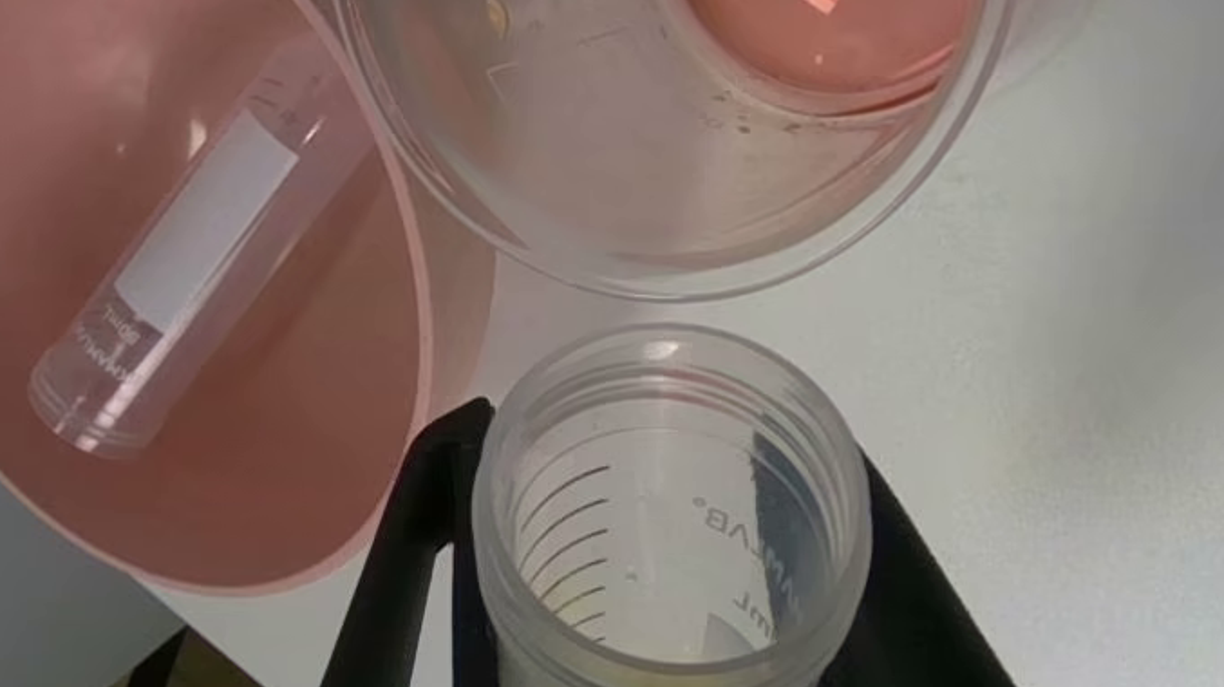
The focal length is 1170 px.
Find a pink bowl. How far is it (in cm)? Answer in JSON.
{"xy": [69, 9], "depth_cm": 25.2}
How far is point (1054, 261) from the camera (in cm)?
22.3
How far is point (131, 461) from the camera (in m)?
0.280
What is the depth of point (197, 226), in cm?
24.4
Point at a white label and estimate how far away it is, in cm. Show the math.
Location: (165, 281)
Edges: (141, 316), (270, 135)
Apparent size = √((270 − 141)² + (316 − 135)²) = 222 px
True size ≈ 4.9 cm
Distance = focal length × true size ÷ apparent size = 1170 × 4.9 ÷ 222 = 25.8 cm
